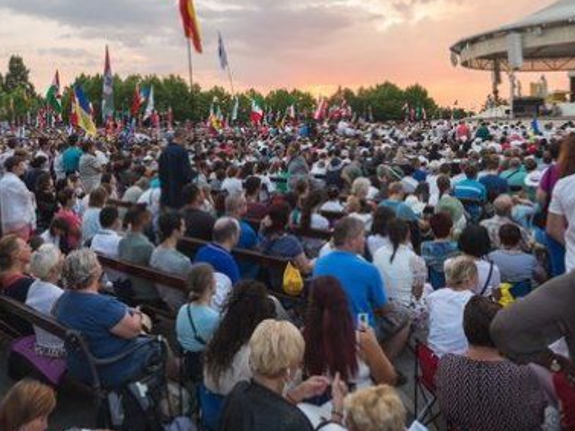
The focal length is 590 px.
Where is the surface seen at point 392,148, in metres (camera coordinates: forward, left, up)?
(18.92, -3.29, 2.11)

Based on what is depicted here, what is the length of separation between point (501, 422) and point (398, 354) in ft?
8.60

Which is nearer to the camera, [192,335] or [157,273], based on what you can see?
[192,335]

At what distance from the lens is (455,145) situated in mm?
19543

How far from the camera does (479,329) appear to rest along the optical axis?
129 inches

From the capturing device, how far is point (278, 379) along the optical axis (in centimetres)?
299

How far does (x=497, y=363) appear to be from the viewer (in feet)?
10.6

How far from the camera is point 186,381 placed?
499 centimetres

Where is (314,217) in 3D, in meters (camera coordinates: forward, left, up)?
(8.38, -0.38, -0.02)

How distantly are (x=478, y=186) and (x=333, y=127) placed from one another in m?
33.2

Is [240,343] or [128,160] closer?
[240,343]

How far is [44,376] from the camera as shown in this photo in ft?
15.6

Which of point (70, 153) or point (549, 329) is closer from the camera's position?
point (549, 329)

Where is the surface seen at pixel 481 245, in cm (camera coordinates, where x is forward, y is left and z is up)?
(532, -170, -27)

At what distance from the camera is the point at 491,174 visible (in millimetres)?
11452

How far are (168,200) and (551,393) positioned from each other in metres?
7.14

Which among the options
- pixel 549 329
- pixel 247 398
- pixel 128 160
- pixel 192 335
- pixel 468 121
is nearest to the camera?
pixel 549 329

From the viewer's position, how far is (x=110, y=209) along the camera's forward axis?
762 centimetres

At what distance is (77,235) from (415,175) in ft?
24.8

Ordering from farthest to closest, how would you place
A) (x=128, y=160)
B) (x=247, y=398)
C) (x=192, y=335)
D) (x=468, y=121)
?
(x=468, y=121), (x=128, y=160), (x=192, y=335), (x=247, y=398)

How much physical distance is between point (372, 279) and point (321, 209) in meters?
4.50

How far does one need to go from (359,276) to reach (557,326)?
109 inches

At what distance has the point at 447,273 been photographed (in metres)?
4.53
